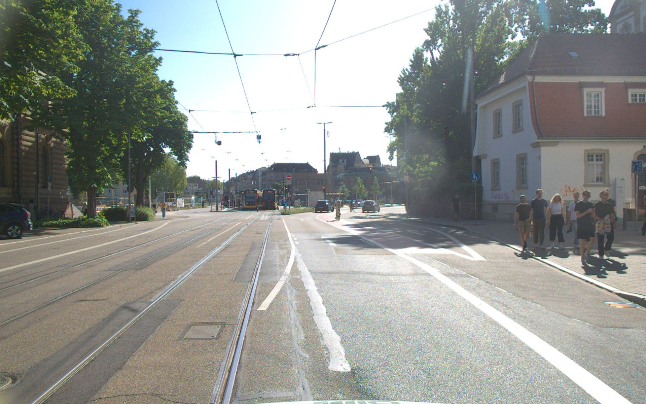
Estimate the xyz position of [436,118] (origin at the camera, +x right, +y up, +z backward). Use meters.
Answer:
(9.80, 6.87, -49.06)

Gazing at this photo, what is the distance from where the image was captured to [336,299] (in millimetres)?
8471

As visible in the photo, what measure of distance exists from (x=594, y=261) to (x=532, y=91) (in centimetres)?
1772

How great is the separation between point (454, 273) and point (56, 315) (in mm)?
7757

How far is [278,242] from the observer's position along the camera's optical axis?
1953 centimetres

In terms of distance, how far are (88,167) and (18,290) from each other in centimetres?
2751

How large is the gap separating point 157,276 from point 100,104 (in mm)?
24211

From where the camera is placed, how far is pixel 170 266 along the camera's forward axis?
1304cm

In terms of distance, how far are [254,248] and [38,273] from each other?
21.9 feet

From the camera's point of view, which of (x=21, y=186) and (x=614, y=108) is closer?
(x=614, y=108)

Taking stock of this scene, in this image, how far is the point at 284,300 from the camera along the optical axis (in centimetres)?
822

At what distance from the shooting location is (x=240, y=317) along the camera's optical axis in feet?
23.4

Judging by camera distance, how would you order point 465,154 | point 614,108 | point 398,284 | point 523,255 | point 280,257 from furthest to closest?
point 465,154
point 614,108
point 523,255
point 280,257
point 398,284

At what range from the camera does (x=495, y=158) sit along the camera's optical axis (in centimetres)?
3593

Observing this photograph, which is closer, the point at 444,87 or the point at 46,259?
the point at 46,259

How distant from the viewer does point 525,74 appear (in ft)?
98.8

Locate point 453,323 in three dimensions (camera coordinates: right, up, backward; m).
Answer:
(1.61, -1.53, -7.00)

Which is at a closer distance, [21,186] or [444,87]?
[21,186]

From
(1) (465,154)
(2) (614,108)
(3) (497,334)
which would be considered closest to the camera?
(3) (497,334)

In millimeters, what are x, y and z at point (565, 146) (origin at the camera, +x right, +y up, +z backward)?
(13023, 2734, -29875)

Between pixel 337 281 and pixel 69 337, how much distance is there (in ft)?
17.1

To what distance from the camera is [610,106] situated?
3037 cm

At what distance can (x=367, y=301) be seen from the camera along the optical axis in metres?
8.23
